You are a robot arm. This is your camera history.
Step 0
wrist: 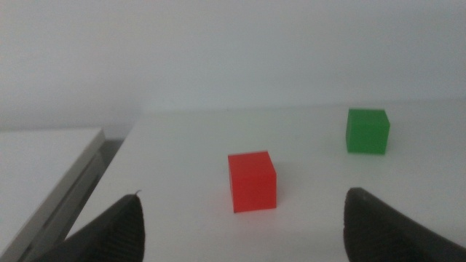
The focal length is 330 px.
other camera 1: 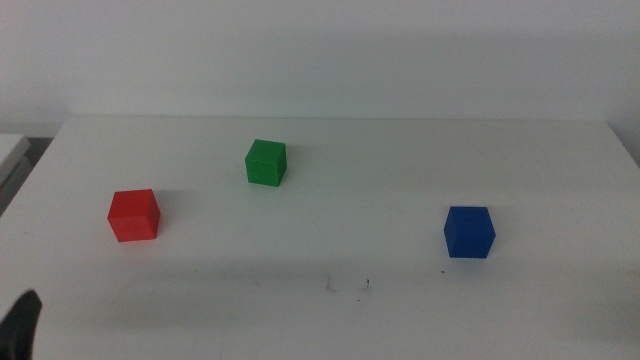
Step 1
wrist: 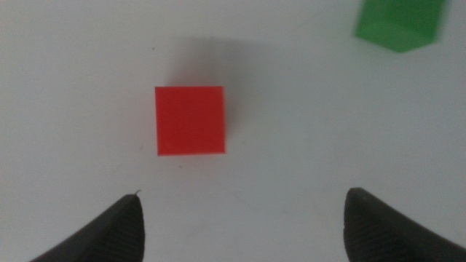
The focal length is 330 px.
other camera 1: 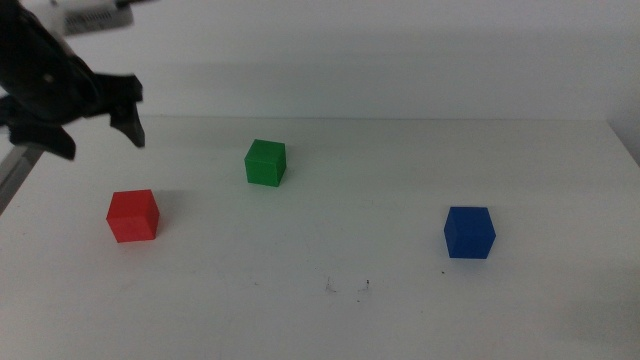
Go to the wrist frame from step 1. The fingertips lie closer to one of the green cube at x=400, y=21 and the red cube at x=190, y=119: the red cube.
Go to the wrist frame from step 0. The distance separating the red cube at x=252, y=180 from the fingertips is 24.7cm.
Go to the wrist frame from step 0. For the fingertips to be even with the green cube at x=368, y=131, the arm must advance 32.4cm.
